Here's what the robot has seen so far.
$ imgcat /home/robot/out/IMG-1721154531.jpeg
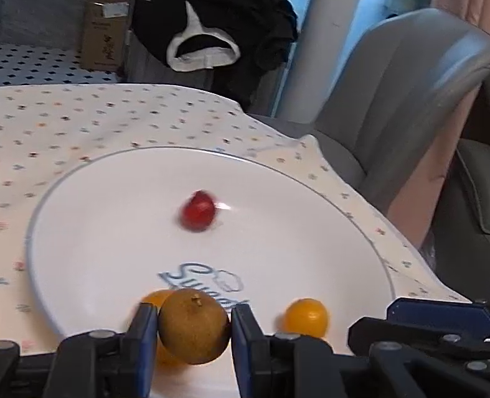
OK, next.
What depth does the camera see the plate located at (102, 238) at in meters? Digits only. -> 0.268
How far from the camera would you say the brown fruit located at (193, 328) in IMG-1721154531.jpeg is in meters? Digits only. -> 0.134
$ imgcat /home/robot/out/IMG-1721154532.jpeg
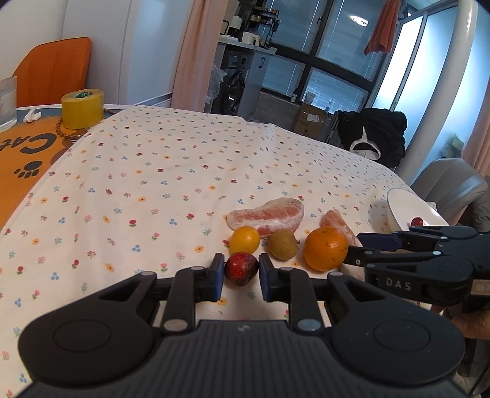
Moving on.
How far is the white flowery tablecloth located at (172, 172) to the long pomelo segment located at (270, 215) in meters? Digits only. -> 0.126
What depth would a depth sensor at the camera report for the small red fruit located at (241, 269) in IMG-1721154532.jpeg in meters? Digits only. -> 0.145
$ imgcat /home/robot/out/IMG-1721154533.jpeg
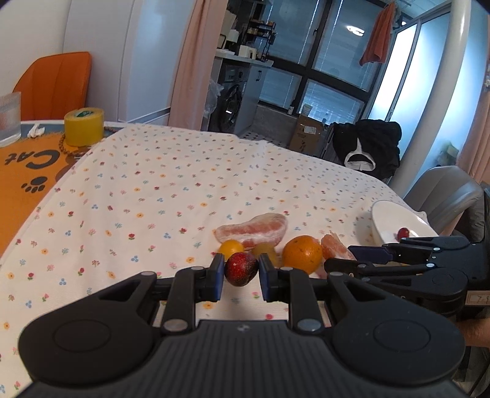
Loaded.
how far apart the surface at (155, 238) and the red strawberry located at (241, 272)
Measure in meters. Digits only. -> 0.119
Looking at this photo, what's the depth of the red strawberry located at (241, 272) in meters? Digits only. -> 0.135
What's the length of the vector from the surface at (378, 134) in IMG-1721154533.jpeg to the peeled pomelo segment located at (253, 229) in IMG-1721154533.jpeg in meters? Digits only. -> 1.200
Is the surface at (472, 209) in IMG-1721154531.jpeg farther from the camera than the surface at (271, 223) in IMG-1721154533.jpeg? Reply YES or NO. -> YES
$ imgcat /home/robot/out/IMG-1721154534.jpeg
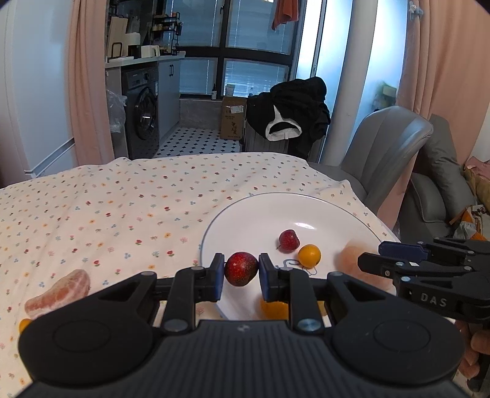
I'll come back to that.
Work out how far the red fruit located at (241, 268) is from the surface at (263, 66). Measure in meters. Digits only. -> 2.697
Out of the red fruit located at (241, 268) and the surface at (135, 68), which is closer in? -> red fruit located at (241, 268)
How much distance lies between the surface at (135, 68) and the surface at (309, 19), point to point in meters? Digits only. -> 1.640
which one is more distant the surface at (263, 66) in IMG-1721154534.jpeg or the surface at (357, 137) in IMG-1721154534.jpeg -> surface at (263, 66) in IMG-1721154534.jpeg
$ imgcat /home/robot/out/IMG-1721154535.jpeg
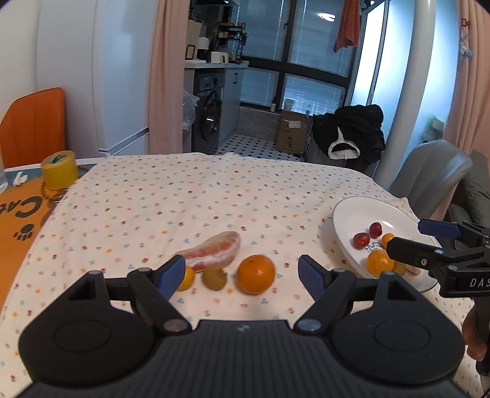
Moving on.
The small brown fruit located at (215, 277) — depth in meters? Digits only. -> 0.227
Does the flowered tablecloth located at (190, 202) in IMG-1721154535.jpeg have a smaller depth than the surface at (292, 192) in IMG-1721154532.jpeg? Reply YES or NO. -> NO
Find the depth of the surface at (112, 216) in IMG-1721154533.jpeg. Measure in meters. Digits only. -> 0.218
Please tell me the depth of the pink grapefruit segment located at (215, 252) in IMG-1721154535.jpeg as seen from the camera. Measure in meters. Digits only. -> 0.253
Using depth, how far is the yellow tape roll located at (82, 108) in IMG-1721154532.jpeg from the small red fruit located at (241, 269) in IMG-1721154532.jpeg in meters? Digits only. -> 0.352
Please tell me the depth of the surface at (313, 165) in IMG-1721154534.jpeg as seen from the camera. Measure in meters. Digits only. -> 1.174
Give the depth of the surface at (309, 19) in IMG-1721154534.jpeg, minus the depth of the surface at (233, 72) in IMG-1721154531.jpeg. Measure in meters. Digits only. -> 0.383
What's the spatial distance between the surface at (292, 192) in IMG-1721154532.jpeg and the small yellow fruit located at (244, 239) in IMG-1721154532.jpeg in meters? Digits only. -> 0.130
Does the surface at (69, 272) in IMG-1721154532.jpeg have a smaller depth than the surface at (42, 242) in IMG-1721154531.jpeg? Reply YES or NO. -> YES
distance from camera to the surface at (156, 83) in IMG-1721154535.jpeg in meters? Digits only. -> 0.962
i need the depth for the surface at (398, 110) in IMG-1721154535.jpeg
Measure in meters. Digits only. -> 1.004
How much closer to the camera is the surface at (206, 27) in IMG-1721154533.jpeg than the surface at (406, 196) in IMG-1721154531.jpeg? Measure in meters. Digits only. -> 0.345
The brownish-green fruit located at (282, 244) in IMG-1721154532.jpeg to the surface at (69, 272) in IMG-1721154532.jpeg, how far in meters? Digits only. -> 0.178
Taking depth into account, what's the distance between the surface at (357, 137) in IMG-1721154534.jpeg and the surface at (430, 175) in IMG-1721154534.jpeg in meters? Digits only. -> 0.521
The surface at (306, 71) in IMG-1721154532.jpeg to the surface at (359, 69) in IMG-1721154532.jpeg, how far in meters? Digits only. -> 0.658
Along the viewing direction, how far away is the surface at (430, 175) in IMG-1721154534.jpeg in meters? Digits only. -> 0.970
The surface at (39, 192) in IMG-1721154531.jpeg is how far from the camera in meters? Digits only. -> 0.297
